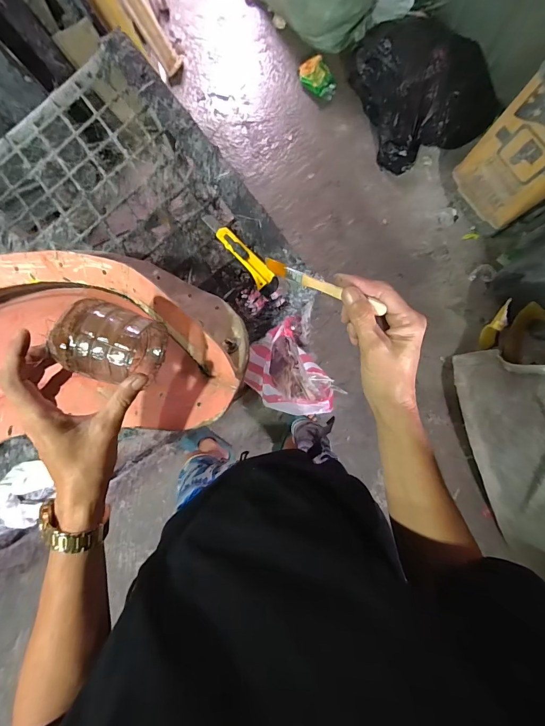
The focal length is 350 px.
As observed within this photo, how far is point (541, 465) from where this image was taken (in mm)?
1089

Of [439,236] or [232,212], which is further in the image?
[439,236]

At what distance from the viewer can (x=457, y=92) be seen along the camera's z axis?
4.382ft

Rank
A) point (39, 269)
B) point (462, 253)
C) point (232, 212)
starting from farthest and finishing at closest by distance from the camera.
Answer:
point (462, 253), point (232, 212), point (39, 269)

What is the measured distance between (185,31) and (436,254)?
59.63 inches

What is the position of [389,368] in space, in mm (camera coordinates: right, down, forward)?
(103, 5, 305)

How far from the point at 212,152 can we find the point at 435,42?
1269mm

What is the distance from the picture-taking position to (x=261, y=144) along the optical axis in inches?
59.63

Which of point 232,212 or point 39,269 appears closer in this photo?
point 39,269

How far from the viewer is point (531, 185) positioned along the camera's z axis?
1083 millimetres

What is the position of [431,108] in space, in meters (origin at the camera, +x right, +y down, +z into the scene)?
(0.635, -1.017, 1.382)

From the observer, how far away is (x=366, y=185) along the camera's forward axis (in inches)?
57.30

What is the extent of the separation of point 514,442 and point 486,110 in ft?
4.08

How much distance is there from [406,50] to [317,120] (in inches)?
15.47

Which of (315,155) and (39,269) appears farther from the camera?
(315,155)

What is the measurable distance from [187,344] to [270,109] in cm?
156.2

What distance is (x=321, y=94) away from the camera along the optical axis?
58.92 inches

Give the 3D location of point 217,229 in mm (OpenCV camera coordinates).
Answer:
(-98, -238, 617)

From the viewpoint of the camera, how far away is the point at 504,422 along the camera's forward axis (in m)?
1.15

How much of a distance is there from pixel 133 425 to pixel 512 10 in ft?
5.94

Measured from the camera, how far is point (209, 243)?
2.091 ft

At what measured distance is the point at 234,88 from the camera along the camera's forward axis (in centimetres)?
154.3

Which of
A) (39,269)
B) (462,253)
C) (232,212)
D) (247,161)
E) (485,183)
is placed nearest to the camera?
(39,269)
